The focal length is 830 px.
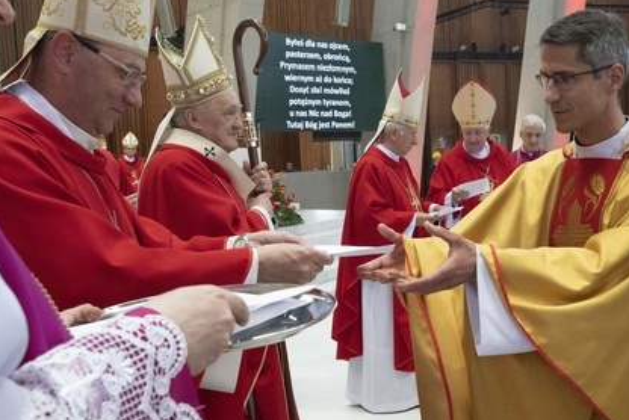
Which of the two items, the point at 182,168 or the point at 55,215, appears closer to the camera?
the point at 55,215

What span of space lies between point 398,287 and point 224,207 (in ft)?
4.36

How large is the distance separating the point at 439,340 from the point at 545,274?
13.6 inches

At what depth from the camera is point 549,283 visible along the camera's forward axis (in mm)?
1959

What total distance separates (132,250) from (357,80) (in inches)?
392

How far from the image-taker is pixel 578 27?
7.30ft

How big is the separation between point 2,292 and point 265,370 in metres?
2.26

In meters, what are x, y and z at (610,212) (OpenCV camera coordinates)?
(0.79, 0.00, 2.16)

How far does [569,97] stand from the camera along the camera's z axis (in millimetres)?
2215

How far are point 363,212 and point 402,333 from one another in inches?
32.0

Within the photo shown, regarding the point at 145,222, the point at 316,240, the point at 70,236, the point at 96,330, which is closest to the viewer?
the point at 96,330

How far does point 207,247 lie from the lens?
2.59m

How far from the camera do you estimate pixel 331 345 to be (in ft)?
22.9

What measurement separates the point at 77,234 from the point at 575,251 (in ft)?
3.80

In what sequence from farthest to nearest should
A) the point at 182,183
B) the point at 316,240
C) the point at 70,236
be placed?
the point at 316,240 → the point at 182,183 → the point at 70,236

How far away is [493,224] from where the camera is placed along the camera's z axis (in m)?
2.37

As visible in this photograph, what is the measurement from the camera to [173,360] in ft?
2.86

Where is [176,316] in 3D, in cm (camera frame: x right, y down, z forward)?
(-15, 12, 93)

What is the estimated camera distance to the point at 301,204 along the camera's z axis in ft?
42.6

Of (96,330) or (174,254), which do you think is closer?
(96,330)

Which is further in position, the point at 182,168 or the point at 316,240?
the point at 316,240

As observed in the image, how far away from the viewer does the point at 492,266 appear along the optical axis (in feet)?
6.47

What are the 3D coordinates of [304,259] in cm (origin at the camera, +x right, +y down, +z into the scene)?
(-2, 12, 208)
